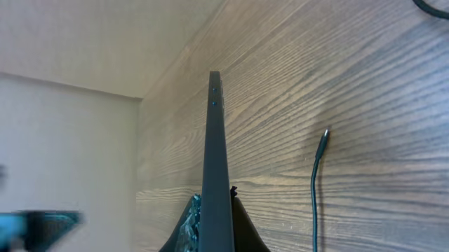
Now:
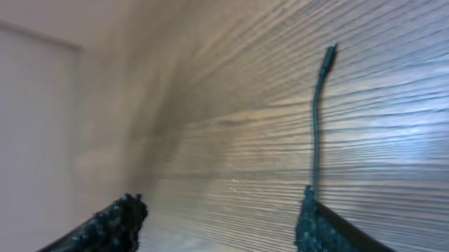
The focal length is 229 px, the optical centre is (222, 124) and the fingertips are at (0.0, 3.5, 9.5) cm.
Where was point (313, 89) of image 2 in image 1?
[314, 166]
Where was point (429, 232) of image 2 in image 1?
out of view
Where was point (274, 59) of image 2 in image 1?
[284, 135]
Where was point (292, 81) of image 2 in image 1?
[298, 157]
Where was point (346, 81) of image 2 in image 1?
[339, 164]
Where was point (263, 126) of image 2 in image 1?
[278, 192]
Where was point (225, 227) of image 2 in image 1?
out of view
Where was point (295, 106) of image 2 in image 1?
[300, 178]
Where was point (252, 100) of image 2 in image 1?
[269, 168]
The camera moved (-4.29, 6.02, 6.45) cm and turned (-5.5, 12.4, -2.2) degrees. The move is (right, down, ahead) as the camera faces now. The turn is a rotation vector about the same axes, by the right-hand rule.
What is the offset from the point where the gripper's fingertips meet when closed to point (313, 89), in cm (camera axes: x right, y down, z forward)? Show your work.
Match in image 1: (314, 166)
Lens distortion: small
Without the rotation = (314, 166) rotated by (5.5, -12.4, 2.2) degrees = (258, 144)
Disparity in x = 258 - 313 = -55 px
Pixels from centre = 258 - 222 = 36 px
Depth = (focal length * move right - pixels from centre * move ahead) / disparity = (229 * (-4.29) - 36 * 6.45) / (-55) = (-982.41 - 232.2) / (-55) = -1214.61 / (-55) = 22.1 cm
Right of the camera = (x - centre x) * depth / focal length = (313 - 222) * 22.1 / 229 = 8.8 cm
Down from the camera = (y - centre y) * depth / focal length = (89 - 124) * 22.1 / 229 = -3.4 cm
From the fingertips = (right, down, depth) - fingertips = (8.8, -3.4, 22.1) - (0.0, 3.5, 9.5) = (8.8, -6.9, 12.6) cm
If I closed now, would that point be between the fingertips? no
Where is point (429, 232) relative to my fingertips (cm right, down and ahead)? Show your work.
Match in image 1: out of view, so can't triangulate
Depth by eye: about 15.8 cm
Right of the camera = (x - centre x) * depth / focal length = (429 - 222) * 15.8 / 229 = 14.3 cm
Down from the camera = (y - centre y) * depth / focal length = (232 - 124) * 15.8 / 229 = 7.5 cm
From the fingertips = (right, down, depth) - fingertips = (14.3, 7.5, 15.8) - (0.0, 3.5, 9.5) = (14.3, 4.0, 6.3) cm
If I closed now, would that point be between the fingertips? no
